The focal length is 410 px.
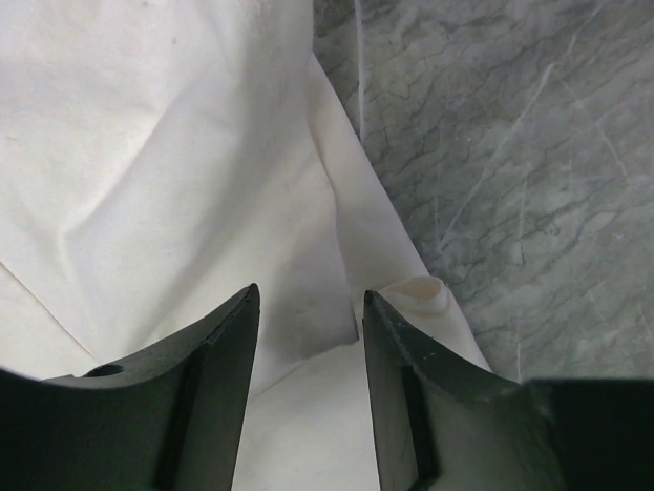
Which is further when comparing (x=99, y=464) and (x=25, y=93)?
(x=25, y=93)

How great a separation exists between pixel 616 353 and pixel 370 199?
0.511ft

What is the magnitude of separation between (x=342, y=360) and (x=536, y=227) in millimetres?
110

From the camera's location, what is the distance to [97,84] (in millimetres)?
154

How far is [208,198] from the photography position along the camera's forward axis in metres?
0.167

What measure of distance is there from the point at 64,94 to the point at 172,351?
12.1cm

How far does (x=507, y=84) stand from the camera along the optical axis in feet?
0.581

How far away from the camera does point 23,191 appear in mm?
156

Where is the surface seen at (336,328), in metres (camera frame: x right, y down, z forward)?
(0.004, 0.036, 0.178)

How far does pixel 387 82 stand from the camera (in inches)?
6.78

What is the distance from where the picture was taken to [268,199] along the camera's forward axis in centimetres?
16.9

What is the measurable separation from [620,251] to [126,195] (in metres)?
0.227

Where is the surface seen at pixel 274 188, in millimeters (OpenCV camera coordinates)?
(-21, -23, 169)

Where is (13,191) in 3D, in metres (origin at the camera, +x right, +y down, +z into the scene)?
(-0.120, -0.020, 0.155)

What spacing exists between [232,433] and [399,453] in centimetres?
5.4

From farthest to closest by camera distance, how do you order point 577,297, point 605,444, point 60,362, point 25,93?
point 577,297 → point 60,362 → point 25,93 → point 605,444

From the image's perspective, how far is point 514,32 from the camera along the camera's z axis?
173 millimetres

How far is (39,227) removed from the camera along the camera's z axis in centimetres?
15.9

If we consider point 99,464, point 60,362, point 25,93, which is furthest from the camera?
point 60,362

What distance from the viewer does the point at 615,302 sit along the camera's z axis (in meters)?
0.204

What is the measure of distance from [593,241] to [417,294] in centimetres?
9.9

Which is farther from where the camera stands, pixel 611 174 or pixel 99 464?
pixel 611 174
